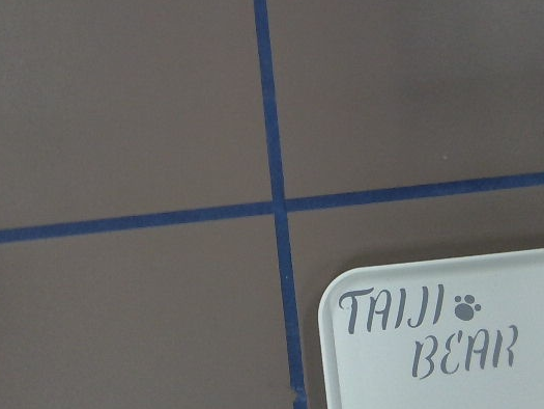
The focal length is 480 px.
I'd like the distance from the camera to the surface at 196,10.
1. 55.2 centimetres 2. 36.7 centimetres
2.
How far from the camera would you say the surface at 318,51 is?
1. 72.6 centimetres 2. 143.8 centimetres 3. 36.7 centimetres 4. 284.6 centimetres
3.
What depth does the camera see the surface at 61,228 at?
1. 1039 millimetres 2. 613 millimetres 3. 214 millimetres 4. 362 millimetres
4.
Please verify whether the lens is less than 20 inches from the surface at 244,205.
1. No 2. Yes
2.
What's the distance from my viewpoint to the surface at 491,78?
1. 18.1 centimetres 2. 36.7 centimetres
2.
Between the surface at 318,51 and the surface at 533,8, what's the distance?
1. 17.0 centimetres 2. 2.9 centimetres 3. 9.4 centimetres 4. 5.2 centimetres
1.
